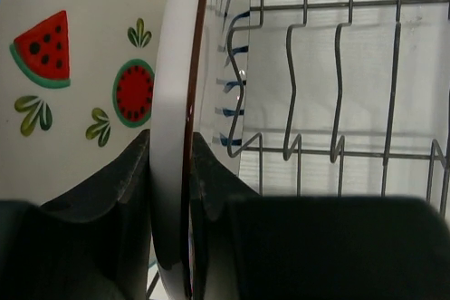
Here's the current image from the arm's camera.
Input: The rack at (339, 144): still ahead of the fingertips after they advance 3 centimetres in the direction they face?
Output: Yes
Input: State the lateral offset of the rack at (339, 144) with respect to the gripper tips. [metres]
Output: My estimate is 0.13 metres to the right.
